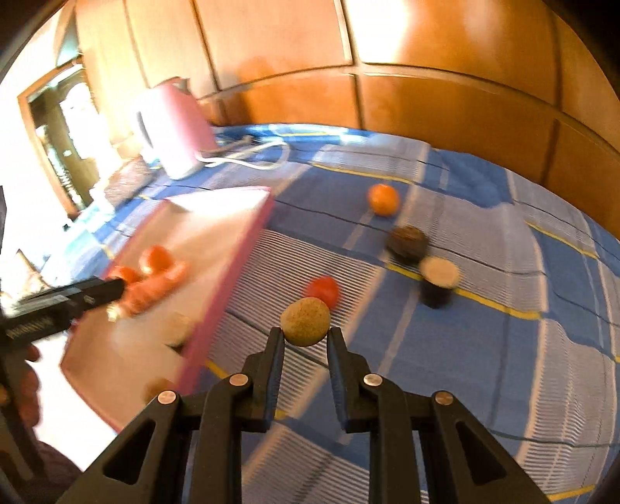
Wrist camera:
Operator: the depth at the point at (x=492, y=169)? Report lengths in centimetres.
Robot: 27.7
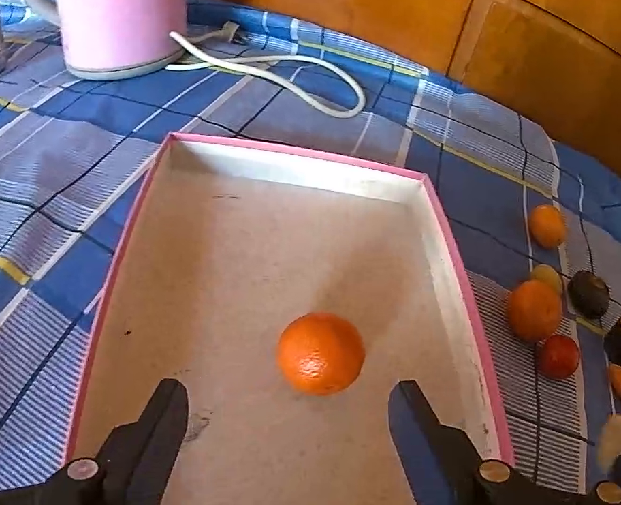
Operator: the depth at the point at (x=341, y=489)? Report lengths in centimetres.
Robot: 16.7
